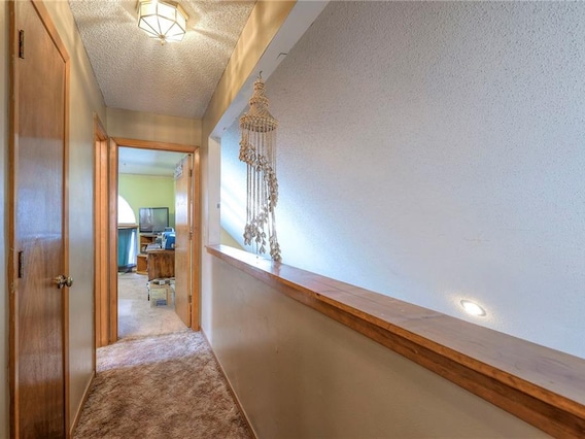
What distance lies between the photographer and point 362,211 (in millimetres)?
2328

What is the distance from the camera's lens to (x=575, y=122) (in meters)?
1.23

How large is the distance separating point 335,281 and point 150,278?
13.6 ft

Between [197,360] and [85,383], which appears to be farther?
[197,360]

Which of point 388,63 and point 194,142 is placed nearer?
point 388,63

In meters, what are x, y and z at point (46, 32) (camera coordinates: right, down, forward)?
(-1.01, -0.77, 1.22)

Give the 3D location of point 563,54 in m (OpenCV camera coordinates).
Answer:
(1.04, -0.63, 1.09)

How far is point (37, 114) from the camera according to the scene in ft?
3.68

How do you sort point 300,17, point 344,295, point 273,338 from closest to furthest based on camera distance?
point 344,295, point 300,17, point 273,338

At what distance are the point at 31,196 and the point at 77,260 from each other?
83cm

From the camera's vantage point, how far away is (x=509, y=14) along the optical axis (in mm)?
1077

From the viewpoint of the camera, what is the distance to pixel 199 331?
308cm

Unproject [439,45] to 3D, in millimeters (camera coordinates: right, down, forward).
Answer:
(649, -766, 1276)

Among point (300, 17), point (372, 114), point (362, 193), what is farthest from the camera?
point (362, 193)

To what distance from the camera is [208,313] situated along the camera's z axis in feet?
9.00

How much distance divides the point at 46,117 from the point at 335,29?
53.4 inches

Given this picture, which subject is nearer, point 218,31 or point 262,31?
point 262,31

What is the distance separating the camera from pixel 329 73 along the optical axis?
5.44ft

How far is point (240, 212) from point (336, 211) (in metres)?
2.15

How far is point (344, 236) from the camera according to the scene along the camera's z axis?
8.97ft

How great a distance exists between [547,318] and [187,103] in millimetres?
3413

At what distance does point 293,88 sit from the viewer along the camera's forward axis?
6.27 ft

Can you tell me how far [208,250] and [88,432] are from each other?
134 centimetres
